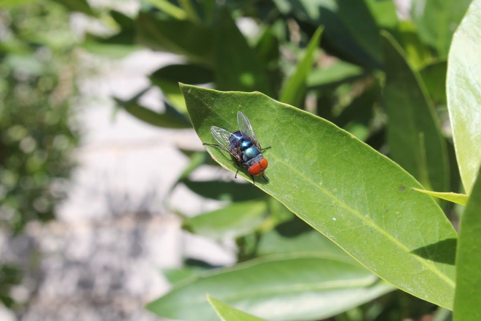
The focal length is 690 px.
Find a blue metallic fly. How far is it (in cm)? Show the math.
Position in the image: (242, 147)
Edges: (217, 126), (266, 180)
Span in pixels = √((266 - 217)² + (180 - 126)²) = 73 px
Actual span ≈ 1.1 cm
Distance from the camera = focal length × actual span / span in pixels = 690 × 1.1 / 73 = 10.4 cm
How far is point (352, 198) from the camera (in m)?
0.083
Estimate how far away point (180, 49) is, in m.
0.124
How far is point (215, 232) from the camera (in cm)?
13.6
